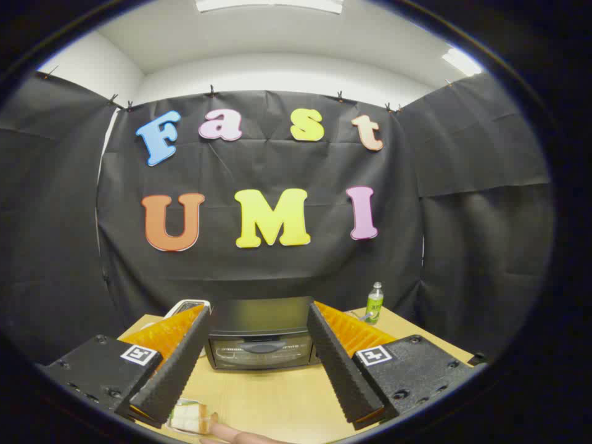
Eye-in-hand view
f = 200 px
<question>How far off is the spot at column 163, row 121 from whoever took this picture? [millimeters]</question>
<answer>865 millimeters.</answer>
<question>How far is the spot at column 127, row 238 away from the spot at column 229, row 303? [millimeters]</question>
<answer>Straight line: 660 millimeters.</answer>
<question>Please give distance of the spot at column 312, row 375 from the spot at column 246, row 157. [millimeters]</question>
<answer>It's about 1091 millimeters.</answer>
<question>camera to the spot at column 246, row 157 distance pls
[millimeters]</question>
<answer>Estimated at 971 millimeters.</answer>
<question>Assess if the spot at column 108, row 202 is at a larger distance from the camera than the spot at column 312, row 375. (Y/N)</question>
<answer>Y.</answer>
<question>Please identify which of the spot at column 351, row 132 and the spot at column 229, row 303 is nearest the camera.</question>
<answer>Should be the spot at column 229, row 303.</answer>
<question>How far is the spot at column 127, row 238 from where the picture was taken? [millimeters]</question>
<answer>Estimated at 727 millimeters.</answer>
